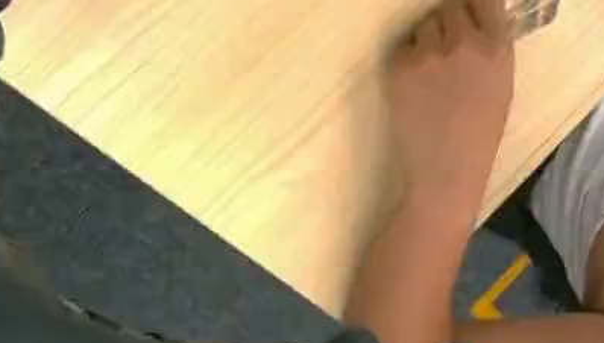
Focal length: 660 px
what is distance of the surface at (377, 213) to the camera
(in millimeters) 550 millimeters.
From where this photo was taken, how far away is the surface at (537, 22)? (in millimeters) 517 millimeters.
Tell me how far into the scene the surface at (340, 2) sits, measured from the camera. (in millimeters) 448 millimeters.
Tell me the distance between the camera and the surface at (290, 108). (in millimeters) 469 millimeters.
